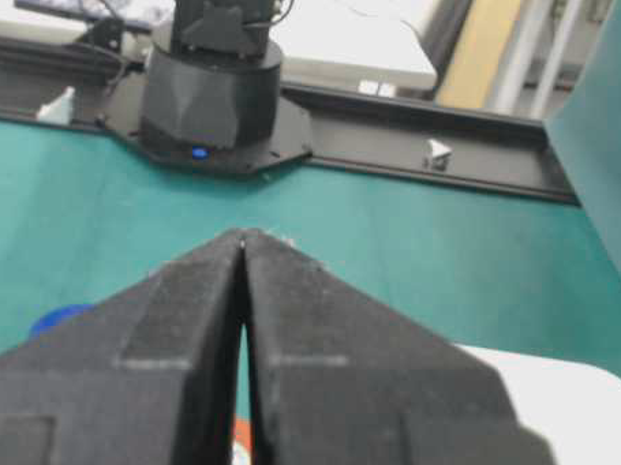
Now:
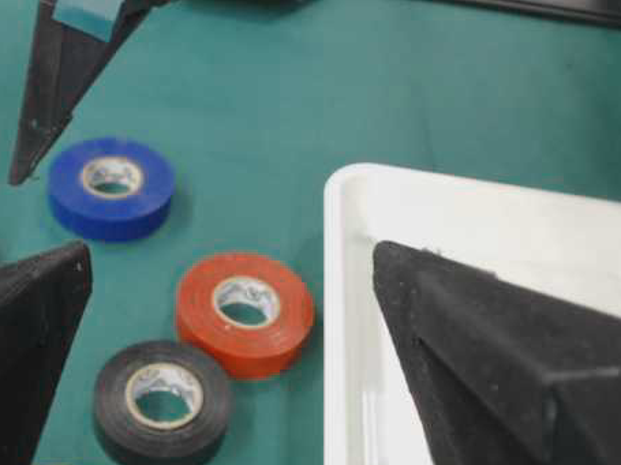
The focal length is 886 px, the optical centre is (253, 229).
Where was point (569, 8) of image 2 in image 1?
[517, 186]
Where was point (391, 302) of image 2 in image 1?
on the gripper
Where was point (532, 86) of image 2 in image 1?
[486, 256]
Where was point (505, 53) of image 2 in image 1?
[459, 226]
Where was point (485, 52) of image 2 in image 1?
[440, 225]
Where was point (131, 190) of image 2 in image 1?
hidden
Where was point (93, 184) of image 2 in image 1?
hidden
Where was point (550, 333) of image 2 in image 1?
on the gripper
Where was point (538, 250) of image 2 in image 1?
hidden
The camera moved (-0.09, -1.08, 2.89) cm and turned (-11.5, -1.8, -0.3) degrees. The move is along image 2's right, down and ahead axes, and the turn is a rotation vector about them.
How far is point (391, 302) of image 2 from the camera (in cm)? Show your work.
In image 1: it moves with the camera, so can't triangulate
Depth ≈ 14.8 cm
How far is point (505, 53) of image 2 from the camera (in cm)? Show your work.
In image 1: (459, 226)
Lens distortion: small
Without the rotation = (459, 226) rotated by (11.5, 1.8, 0.3) degrees = (494, 46)
Shift in x = 494 - 505 = -11 px
Pixels from centre = 494 - 253 = 241 px
Depth = (focal length · move right - pixels from centre · move ahead) / shift = (886 · (-0.09) - 241 · 2.89) / (-11) = (-79.74 - 696.49) / (-11) = -776.23 / (-11) = 70.6 cm
